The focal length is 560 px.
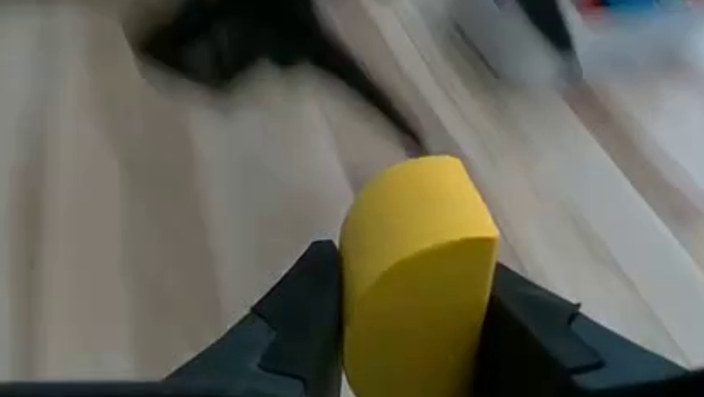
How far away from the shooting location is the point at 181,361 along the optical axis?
10.33 inches

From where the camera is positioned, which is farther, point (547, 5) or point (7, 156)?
point (7, 156)

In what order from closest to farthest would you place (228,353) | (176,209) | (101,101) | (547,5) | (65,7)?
1. (228,353)
2. (547,5)
3. (176,209)
4. (101,101)
5. (65,7)

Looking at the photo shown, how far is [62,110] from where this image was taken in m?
0.354

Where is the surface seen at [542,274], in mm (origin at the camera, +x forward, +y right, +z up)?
(306, 104, -41)

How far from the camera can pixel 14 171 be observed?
32.0cm

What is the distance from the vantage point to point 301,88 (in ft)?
1.258

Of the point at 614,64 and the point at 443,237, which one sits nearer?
the point at 443,237

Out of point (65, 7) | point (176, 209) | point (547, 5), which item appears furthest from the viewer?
point (65, 7)

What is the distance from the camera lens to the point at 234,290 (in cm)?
28.6

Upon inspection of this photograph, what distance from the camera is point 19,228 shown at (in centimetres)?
29.8

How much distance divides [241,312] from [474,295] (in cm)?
21.6

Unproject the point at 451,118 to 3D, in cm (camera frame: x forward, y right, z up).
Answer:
(37.5, 6.8, 5.4)

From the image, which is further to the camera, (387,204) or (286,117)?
(286,117)

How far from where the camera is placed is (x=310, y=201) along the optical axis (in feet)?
1.064

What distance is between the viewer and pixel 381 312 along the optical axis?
0.274ft

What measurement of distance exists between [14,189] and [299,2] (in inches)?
8.92

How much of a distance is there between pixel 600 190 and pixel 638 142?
0.058 meters

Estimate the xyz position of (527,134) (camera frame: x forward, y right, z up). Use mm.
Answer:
(371, 117, 43)

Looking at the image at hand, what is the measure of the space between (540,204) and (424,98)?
0.109m

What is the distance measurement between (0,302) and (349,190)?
0.625ft

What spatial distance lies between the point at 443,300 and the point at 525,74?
1.191 feet

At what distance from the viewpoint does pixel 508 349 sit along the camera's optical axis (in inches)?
2.87
